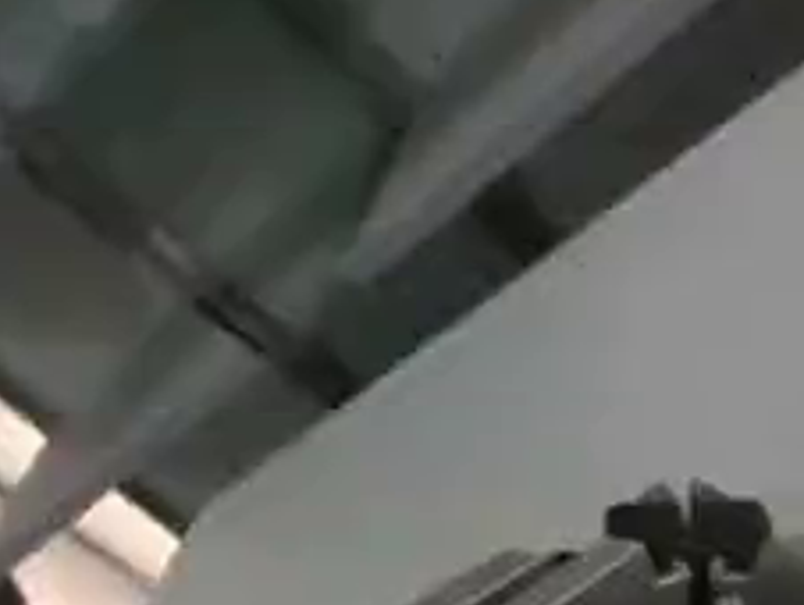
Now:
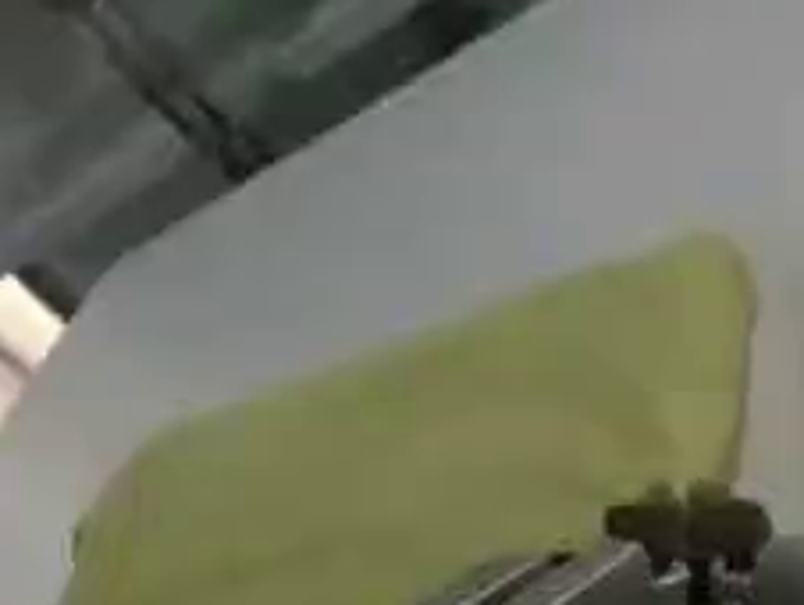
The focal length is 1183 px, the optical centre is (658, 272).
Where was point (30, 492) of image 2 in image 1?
out of view
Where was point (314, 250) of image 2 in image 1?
[379, 498]
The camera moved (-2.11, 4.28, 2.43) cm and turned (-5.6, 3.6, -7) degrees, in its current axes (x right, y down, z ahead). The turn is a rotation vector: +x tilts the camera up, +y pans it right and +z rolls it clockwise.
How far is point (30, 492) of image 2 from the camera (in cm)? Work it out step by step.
Same point in image 1: out of view, so can't triangulate
Estimated depth ≈ 53.9 cm
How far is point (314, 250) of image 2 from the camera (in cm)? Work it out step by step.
Same point in image 1: (379, 498)
Lens distortion: small
Corrected for the turn = (379, 498) rotated by (5.6, -3.6, 7) degrees = (285, 343)
Parallax in y = 343 - 250 = 93 px
Pixels from centre = 343 - 272 = 71 px
Depth = (focal length × move down - pixels from centre × move ahead) / parallax = (1183 × 4.28 - 71 × 2.43) / 93 = (5063.24 - 172.53) / 93 = 4890.71 / 93 = 52.6 cm
